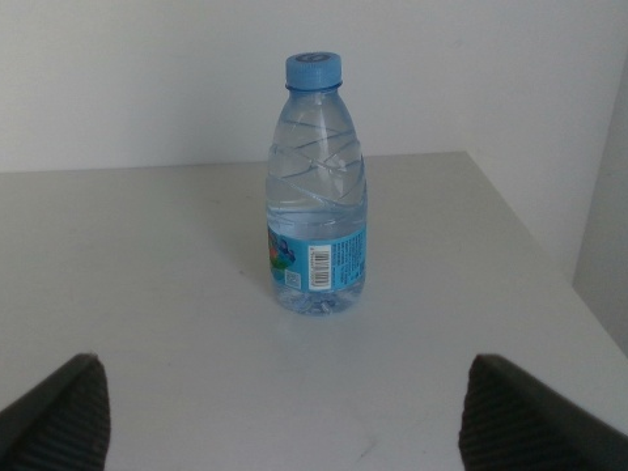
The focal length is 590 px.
[INFO] distance from camera to the blue cap at (x=314, y=73): 32.2 centimeters
[INFO] the blue cap at (x=314, y=73) span across: 3.0 centimeters
